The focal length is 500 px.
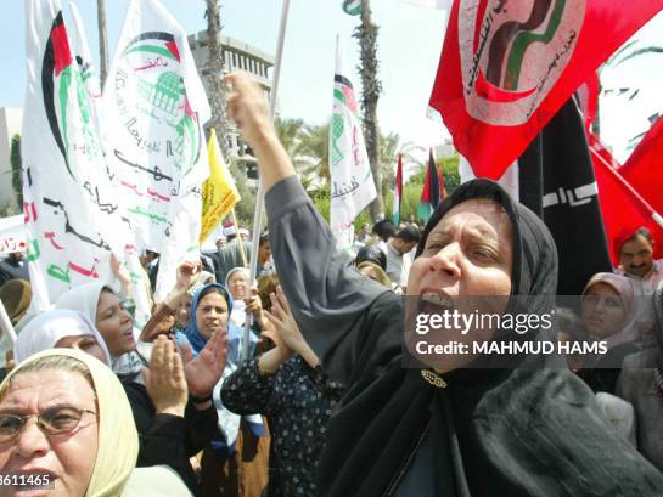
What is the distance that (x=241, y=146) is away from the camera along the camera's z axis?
45583 mm

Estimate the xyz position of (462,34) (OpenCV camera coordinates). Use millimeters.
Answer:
(619, -1008, 2350)

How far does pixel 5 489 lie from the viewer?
47.6 inches

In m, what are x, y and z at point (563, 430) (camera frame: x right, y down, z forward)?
(0.49, 0.38, 1.04)

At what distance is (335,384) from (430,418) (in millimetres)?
895

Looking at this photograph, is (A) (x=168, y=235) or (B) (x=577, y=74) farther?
(A) (x=168, y=235)

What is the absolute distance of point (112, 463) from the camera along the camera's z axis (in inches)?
54.9

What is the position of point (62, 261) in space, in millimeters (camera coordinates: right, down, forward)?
(-1547, 77, 2887)

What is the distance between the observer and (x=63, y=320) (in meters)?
2.05

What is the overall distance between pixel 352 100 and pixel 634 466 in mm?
5976

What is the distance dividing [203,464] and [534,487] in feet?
5.90

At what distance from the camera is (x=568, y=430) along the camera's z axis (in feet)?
3.42

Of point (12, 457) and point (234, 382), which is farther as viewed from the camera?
point (234, 382)

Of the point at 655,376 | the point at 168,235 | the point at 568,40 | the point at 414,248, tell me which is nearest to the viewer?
the point at 655,376

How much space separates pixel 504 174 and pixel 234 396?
5.20 ft

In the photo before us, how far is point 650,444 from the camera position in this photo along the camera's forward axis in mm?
1666

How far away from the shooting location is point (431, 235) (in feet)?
4.20

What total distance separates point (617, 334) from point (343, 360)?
1.33m

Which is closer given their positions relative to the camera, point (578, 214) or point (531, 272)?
point (531, 272)

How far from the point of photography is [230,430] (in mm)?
2491

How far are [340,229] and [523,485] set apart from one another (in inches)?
204

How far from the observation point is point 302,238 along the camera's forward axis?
1365 mm

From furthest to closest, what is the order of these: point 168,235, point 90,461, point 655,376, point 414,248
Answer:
point 414,248 > point 168,235 > point 655,376 > point 90,461
